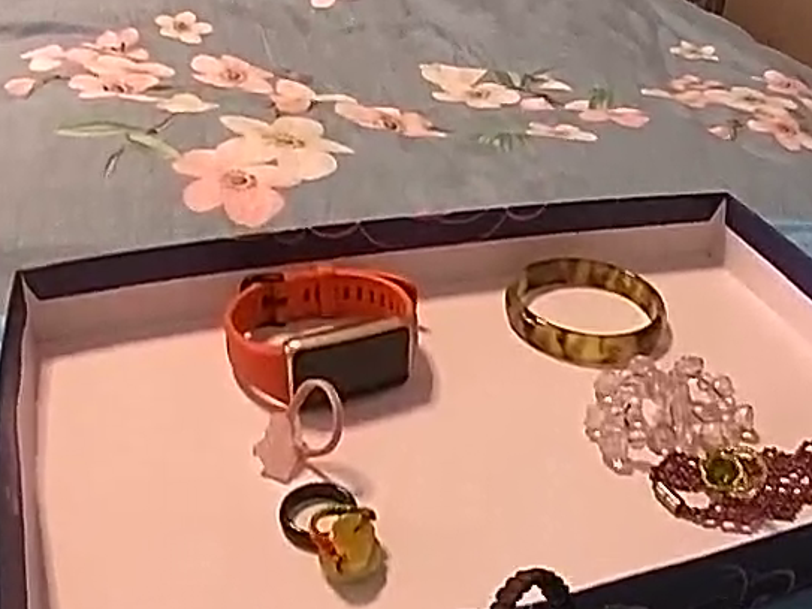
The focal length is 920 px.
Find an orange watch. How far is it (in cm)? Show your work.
Position in the image: (371, 341)
Opposite edges: (227, 344), (416, 324)
Apparent span = sqrt((416 - 227)^2 + (344 - 324)^2) = 190 px
Physical span ≈ 6.2 cm
Distance from the camera = focal length * physical span / apparent span = 920 * 6.2 / 190 = 30.0 cm
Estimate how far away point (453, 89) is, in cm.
87.3
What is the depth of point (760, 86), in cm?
97.2
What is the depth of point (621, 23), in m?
1.114
